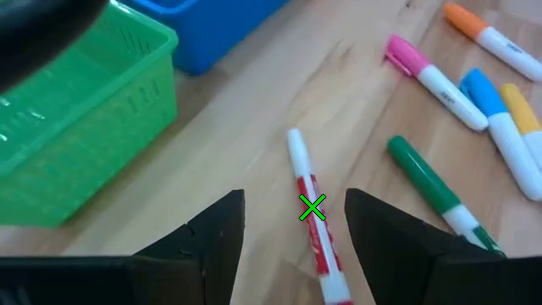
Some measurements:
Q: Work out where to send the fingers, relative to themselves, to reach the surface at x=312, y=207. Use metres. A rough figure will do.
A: 0.01 to the right; 0.01 down; 0.02 forward
